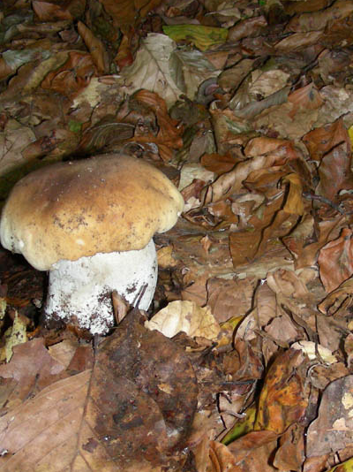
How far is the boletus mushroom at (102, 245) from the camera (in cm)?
52.2
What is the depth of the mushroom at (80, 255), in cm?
52.2
